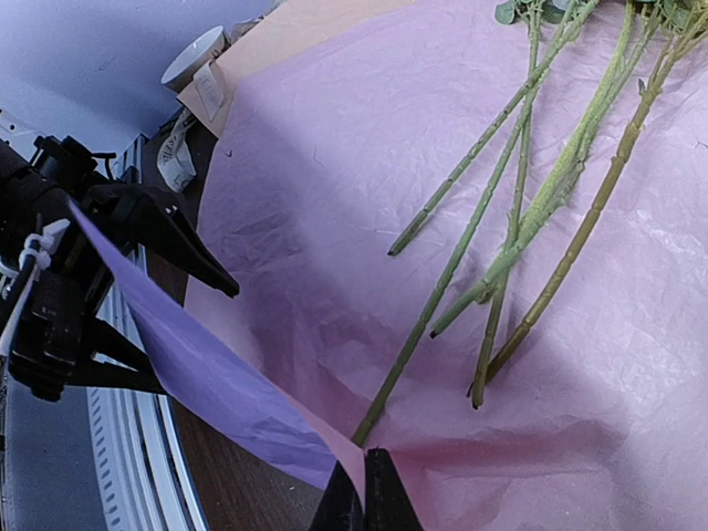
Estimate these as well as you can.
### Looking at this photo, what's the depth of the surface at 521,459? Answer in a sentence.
The camera sees the surface at 521,459 at a depth of 0.134 m.

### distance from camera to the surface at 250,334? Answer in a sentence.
Looking through the camera, the surface at 250,334 is about 0.229 m away.

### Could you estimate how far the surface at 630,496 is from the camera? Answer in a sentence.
The surface at 630,496 appears at a camera distance of 0.103 m.

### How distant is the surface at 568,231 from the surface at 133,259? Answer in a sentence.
A string stretched from the surface at 133,259 to the surface at 568,231 would measure 0.403 m.

